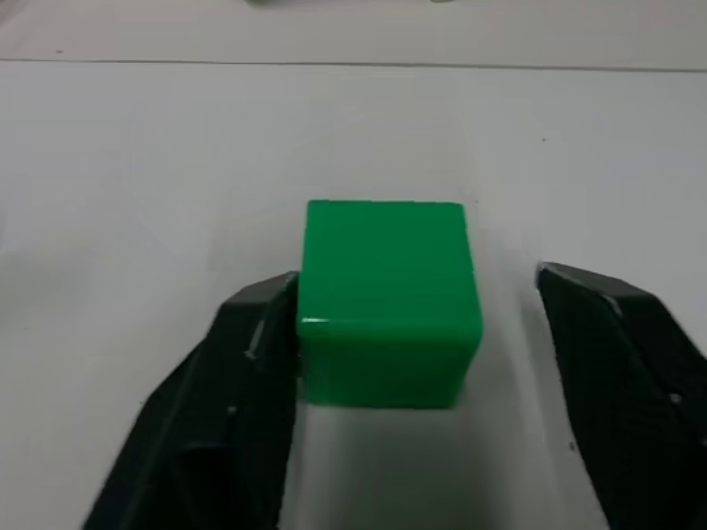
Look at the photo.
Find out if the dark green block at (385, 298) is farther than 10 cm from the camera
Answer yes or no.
No
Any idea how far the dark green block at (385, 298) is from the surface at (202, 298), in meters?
Approximately 0.048 m.
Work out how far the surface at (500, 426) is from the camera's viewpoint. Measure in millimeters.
I'd say 95 mm.
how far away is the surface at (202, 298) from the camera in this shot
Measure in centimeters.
Somewhere near 11.4 cm.
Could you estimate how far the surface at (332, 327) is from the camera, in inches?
The surface at (332, 327) sits about 3.2 in away.
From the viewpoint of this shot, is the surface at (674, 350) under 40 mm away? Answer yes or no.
No
